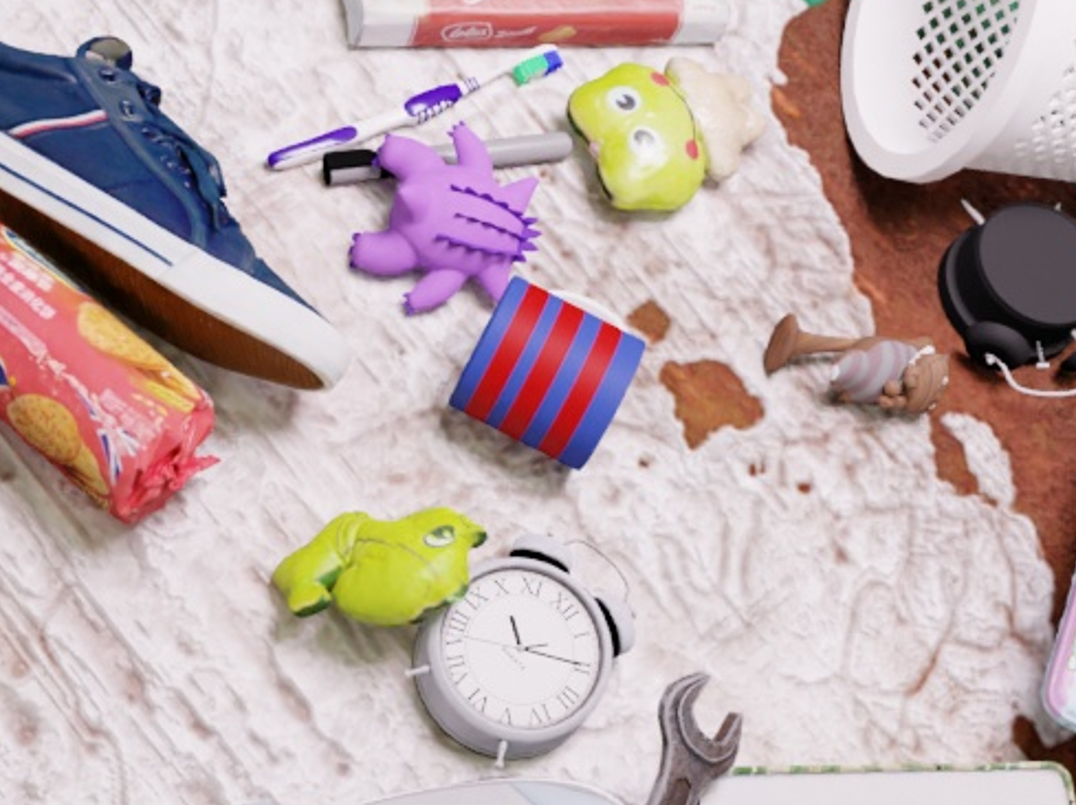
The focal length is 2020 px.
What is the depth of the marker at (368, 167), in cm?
110.0
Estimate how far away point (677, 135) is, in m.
1.110
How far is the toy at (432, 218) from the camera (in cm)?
106.0
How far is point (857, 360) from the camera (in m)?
1.080
